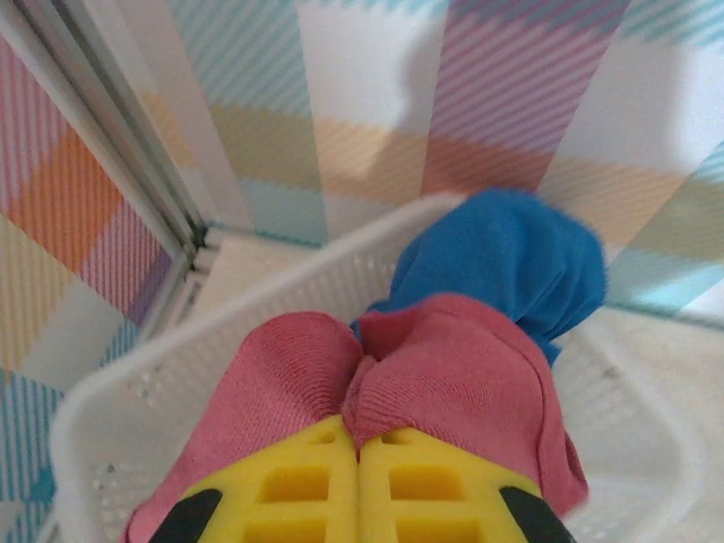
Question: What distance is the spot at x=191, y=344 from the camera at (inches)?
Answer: About 12.5 inches.

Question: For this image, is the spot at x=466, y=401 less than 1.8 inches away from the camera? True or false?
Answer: False.

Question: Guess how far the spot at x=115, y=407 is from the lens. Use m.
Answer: Depth: 0.304 meters.

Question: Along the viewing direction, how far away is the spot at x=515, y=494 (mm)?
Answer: The camera is 61 millimeters from the spot at x=515, y=494.

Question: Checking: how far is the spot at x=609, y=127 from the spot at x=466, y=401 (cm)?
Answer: roughly 26.2 centimeters

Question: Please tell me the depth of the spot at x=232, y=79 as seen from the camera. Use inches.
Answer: The depth is 12.5 inches.

